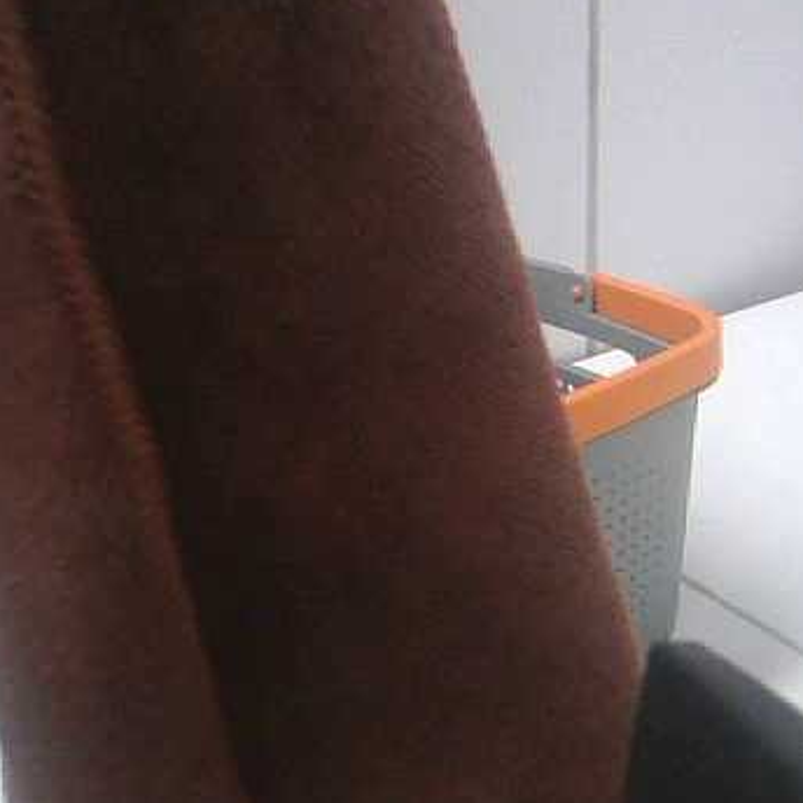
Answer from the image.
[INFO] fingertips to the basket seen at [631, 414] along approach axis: 31cm.
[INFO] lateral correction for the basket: Right by 14cm.
